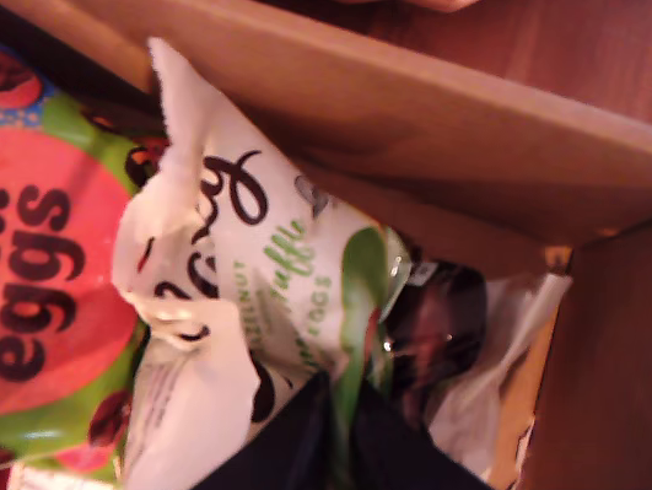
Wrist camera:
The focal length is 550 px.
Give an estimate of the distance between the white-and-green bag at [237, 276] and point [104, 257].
roughly 3.6 centimetres

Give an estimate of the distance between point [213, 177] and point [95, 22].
roughly 4.6 centimetres

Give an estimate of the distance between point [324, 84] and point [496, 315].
roughly 7.2 centimetres

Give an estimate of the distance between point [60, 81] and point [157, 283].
roughly 8.9 centimetres

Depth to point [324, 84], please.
It's 12.0 centimetres away.

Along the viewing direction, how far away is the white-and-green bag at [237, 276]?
About 11.6 centimetres from the camera.

